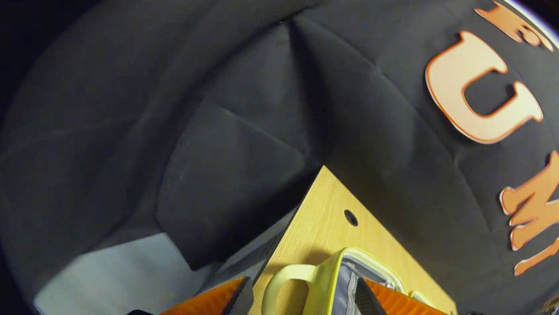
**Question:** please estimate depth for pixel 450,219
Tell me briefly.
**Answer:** Roughly 39.0 cm.

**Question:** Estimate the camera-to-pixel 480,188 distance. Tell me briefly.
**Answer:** Roughly 33.1 cm.

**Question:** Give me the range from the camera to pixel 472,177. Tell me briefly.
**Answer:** Maybe 34.6 cm.

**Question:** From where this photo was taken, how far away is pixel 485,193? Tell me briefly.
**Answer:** Pixel 485,193 sits about 31.9 cm away.

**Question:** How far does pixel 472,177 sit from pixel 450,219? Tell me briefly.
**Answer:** Approximately 14.1 cm.

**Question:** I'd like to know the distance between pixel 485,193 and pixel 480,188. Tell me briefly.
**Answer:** roughly 2.2 cm

